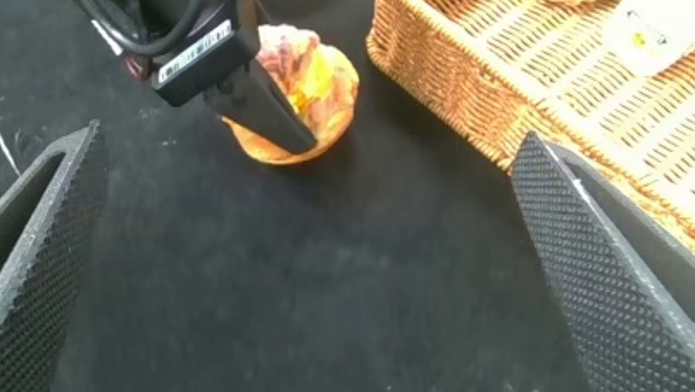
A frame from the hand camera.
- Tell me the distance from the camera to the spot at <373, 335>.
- Seen from the camera, the spot at <373, 335> lies at a depth of 29.0 centimeters.
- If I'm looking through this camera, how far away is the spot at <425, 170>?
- The spot at <425, 170> is at a depth of 33.7 centimeters.
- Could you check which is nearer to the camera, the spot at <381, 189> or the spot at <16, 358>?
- From the camera's viewpoint, the closer of the spot at <381, 189> and the spot at <16, 358> is the spot at <16, 358>.
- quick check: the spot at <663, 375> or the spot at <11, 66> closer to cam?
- Comparing the spot at <663, 375> with the spot at <11, 66>, the nearer to the camera is the spot at <663, 375>.
